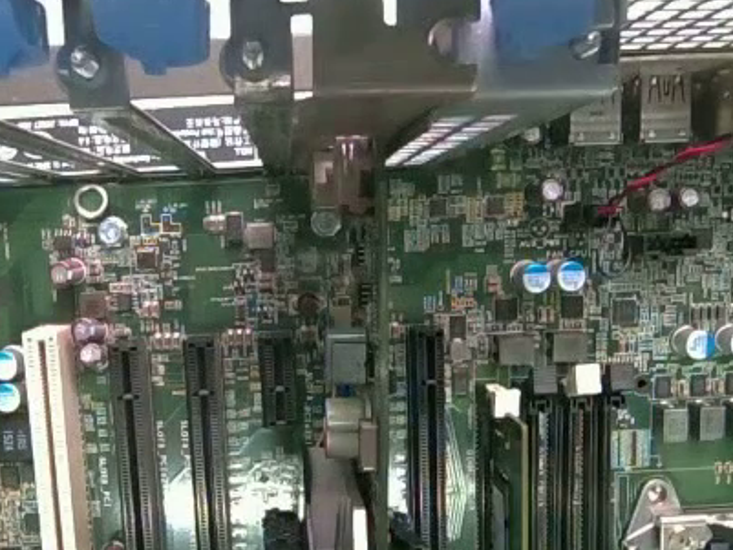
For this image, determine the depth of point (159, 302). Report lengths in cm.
20
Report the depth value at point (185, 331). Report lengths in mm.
196
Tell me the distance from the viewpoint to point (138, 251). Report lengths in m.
0.19
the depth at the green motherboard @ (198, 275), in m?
0.20
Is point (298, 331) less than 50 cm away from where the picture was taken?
Yes.
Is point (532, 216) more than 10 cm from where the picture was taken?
Yes.
